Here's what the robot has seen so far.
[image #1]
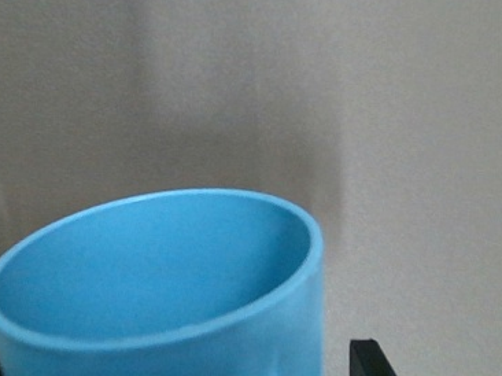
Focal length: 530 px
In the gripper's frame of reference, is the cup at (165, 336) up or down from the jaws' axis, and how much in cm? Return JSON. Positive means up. {"up_cm": 3.4}
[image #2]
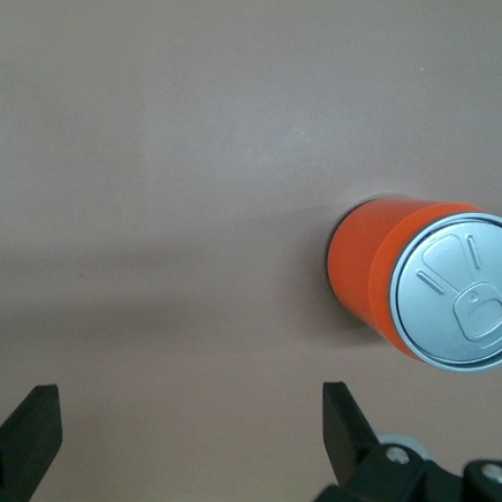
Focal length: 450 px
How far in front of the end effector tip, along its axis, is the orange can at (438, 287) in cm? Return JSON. {"estimate_cm": 28.4}
